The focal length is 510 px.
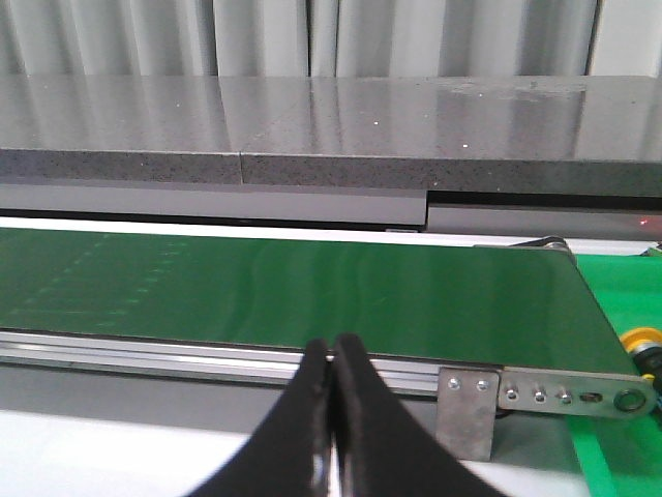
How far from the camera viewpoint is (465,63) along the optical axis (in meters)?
1.176

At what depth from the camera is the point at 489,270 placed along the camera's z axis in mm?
392

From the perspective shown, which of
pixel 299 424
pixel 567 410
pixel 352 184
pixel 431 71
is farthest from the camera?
pixel 431 71

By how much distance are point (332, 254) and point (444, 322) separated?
121 mm

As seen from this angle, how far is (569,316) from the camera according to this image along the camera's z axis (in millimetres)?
336

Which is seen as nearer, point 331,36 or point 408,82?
point 408,82

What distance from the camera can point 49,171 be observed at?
65.2 cm

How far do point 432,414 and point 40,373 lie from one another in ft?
1.000

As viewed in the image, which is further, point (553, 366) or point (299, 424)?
point (553, 366)

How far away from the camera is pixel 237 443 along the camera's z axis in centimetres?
33.8

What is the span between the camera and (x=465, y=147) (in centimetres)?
60.6

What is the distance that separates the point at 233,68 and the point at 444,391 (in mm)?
1093

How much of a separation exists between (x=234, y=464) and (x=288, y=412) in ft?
0.049

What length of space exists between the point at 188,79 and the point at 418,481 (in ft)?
4.012

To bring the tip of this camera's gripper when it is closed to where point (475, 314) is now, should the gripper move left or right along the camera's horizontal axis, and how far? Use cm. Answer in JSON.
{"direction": "right", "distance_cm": 9.5}

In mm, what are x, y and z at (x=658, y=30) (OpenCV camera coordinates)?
(673, -419, 1042)

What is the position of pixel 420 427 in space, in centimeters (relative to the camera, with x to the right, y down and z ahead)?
(1.4, 2.9, 7.8)

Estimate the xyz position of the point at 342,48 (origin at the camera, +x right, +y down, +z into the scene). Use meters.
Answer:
(0.034, -0.422, 1.148)

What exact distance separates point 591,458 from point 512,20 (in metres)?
1.039

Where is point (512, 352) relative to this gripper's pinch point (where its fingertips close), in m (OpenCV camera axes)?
(0.106, 0.037, 0.186)

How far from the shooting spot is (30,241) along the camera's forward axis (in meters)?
0.455

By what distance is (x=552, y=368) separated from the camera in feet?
0.950

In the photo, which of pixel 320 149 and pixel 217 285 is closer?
pixel 217 285

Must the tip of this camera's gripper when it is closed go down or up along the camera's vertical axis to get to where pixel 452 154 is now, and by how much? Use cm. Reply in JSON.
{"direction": "up", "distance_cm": 12.5}

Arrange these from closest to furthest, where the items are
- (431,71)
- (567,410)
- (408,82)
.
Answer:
(567,410)
(408,82)
(431,71)

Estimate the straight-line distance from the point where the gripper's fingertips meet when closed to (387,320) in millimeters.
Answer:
223

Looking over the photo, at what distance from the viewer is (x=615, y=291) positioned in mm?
481
